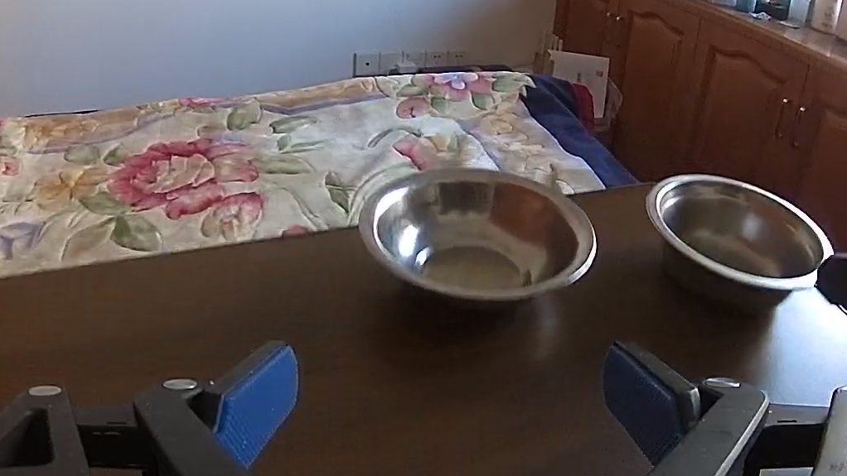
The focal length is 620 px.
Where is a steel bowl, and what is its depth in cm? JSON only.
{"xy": [465, 234], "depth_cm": 39.2}
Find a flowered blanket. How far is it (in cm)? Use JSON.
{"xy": [18, 193], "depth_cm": 86.5}
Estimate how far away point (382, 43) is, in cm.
207.0
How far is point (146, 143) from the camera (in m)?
1.066
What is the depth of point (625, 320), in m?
0.347
